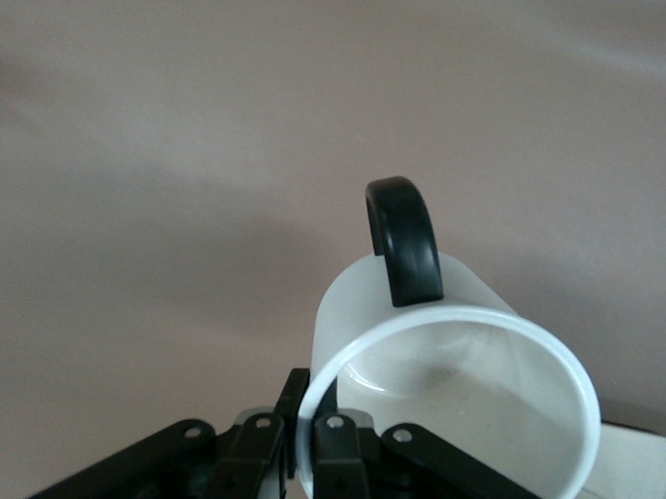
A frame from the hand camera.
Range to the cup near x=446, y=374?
about 20.0 cm
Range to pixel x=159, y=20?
about 37.2 cm
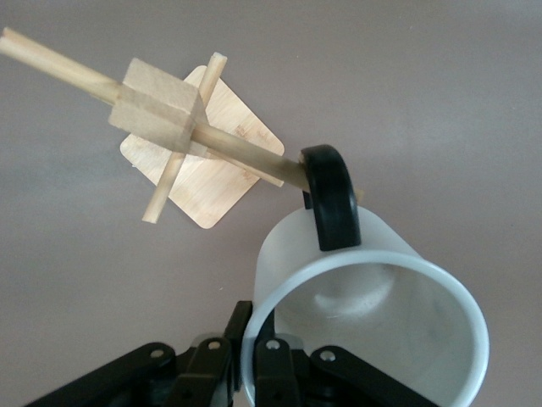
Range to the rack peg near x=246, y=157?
about 16.6 cm
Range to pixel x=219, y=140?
about 16.4 cm
